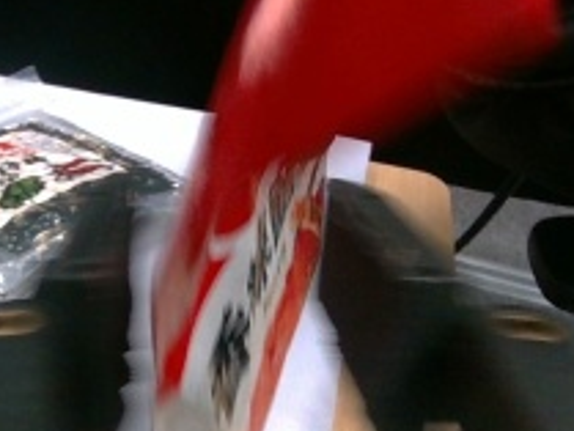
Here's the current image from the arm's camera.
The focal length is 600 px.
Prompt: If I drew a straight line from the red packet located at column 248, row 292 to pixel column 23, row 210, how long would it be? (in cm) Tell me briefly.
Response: 28.8 cm or so.

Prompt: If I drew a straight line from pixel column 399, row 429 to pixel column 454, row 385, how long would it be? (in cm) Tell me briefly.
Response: 1.3 cm or so.

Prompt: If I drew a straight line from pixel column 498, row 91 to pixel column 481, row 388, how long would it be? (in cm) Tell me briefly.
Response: 28.2 cm or so.

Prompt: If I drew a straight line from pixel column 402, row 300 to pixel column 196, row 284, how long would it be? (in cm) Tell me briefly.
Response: 2.7 cm or so.

